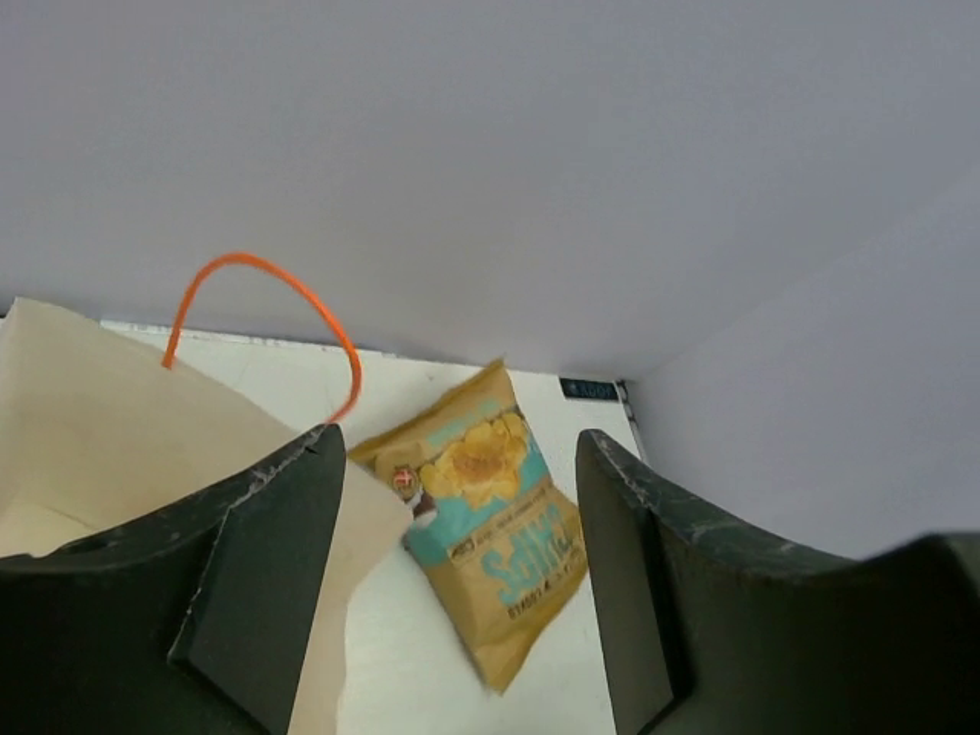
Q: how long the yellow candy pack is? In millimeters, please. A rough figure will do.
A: 239 mm
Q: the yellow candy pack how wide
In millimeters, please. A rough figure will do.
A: 158 mm
